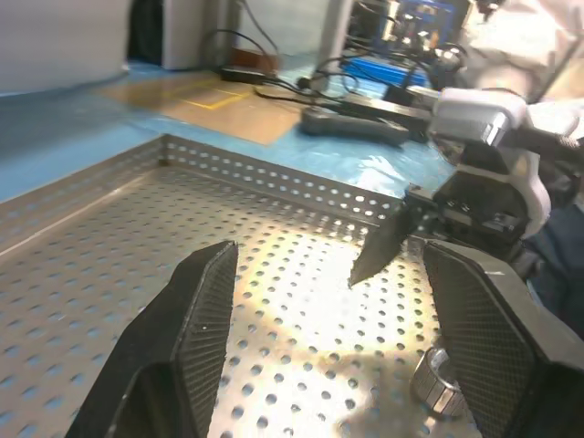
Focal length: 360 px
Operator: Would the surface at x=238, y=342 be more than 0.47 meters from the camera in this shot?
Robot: No.
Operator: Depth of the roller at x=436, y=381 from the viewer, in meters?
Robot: 0.210 meters.
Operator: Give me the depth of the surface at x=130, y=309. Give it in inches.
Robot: 9.3 inches.
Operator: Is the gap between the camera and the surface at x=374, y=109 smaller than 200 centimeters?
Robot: Yes.
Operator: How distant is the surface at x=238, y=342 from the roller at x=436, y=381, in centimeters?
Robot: 12.3 centimeters.
